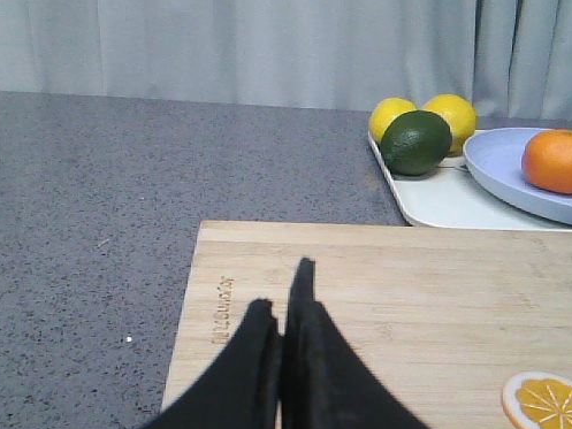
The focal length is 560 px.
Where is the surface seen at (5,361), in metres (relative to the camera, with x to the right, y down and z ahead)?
(-0.166, 0.087, 0.338)

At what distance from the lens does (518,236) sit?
0.477m

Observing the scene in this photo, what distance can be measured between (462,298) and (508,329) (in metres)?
0.038

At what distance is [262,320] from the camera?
11.0 cm

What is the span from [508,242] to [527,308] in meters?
0.094

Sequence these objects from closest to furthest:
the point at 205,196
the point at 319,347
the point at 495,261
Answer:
the point at 319,347 → the point at 495,261 → the point at 205,196

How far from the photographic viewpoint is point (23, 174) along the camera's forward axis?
0.573m

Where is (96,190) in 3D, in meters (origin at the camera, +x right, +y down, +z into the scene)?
(-0.183, -0.023, 0.548)

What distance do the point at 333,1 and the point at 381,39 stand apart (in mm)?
85

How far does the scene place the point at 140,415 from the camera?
0.307 metres

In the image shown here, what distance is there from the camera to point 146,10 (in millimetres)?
756

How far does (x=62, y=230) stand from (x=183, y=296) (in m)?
0.143

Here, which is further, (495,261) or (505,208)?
(505,208)

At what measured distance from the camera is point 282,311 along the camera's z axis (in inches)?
14.48

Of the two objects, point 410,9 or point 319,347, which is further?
point 410,9

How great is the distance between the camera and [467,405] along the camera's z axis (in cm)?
30.5

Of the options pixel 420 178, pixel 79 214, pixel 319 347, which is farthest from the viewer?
pixel 420 178

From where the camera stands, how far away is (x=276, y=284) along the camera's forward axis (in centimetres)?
39.4

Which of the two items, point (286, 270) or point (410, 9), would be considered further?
point (410, 9)

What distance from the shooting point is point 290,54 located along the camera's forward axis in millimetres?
791

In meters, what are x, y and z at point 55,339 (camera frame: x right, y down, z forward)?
(-0.144, 0.079, 0.358)

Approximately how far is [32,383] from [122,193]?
0.821 ft

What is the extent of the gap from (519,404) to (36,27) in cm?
73.9
